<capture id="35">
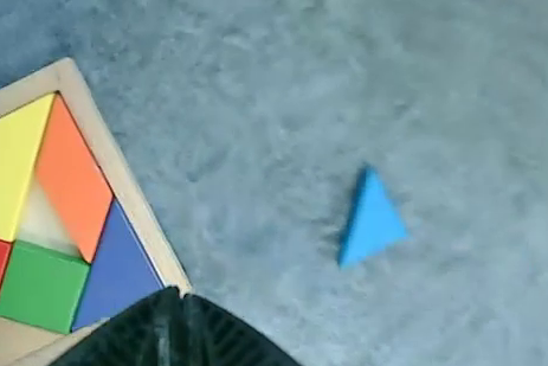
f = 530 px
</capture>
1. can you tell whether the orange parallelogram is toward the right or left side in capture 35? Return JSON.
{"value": "left"}
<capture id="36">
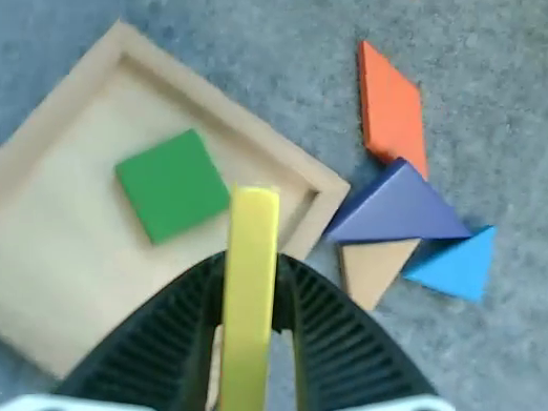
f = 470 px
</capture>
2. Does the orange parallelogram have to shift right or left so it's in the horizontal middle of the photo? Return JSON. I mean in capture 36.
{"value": "left"}
